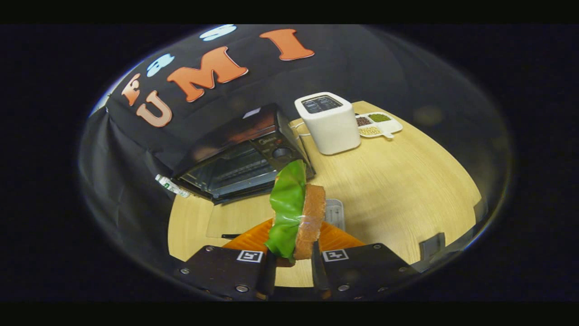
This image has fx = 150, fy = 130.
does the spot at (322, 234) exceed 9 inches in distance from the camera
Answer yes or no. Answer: No.
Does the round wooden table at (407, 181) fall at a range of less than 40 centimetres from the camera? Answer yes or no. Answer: Yes.
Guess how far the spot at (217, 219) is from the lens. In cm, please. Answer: Roughly 41.7 centimetres.
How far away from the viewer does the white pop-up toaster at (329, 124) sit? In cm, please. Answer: Roughly 30.3 centimetres.
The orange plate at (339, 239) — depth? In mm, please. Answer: Roughly 92 millimetres.
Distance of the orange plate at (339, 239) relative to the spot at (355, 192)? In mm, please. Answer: Roughly 227 millimetres.
